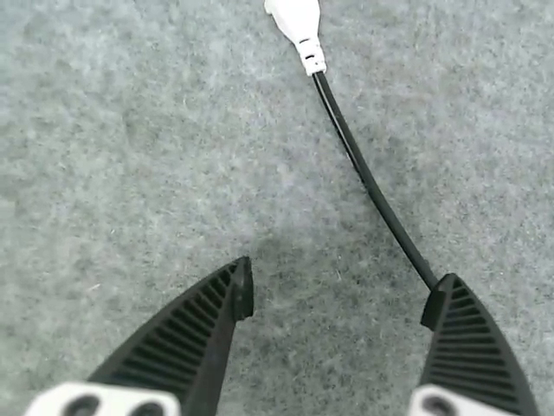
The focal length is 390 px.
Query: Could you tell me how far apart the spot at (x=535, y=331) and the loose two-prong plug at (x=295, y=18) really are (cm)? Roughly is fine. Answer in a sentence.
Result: The segment joining the spot at (x=535, y=331) and the loose two-prong plug at (x=295, y=18) has a length of 18 cm.
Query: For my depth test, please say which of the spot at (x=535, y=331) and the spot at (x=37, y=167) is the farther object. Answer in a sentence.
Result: Between the spot at (x=535, y=331) and the spot at (x=37, y=167), the more distant from the lens is the spot at (x=535, y=331).
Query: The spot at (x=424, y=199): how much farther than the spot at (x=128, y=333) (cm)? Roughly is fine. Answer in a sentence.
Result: The extra depth of the spot at (x=424, y=199) over the spot at (x=128, y=333) is 4 cm.
